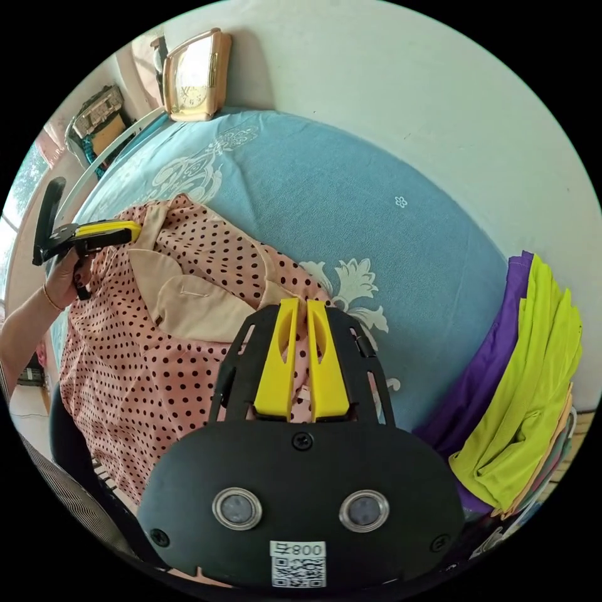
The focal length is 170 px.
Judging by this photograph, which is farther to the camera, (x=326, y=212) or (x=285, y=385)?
(x=326, y=212)

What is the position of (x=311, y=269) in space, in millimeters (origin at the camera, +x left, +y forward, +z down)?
(-9, 209, -44)

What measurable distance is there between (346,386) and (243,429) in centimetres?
4.3

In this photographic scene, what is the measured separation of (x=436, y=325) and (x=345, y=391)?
0.681 feet

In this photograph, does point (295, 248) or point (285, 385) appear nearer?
point (285, 385)

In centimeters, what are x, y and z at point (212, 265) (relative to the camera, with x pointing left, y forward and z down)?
(11.1, 19.4, -4.9)

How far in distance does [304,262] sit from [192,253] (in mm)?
147

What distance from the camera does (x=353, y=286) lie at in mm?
204

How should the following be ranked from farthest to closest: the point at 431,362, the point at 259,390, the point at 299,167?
the point at 299,167 → the point at 431,362 → the point at 259,390

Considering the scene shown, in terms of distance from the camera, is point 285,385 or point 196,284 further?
point 196,284

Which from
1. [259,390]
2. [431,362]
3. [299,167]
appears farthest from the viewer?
[299,167]

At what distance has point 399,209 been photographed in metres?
0.22

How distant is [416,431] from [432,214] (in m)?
0.33

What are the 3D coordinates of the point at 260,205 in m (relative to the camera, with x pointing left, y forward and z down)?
(0.063, 0.226, -0.145)

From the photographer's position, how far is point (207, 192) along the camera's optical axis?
9.24 inches

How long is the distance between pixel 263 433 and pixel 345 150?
1.323 ft

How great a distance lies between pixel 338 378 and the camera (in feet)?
0.23

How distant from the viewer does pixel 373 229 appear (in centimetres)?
21.8

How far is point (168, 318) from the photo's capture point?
7.30 inches

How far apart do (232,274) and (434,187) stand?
1.283ft

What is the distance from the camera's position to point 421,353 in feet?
0.62

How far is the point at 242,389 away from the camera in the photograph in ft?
0.21

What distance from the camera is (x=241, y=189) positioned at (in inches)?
9.15
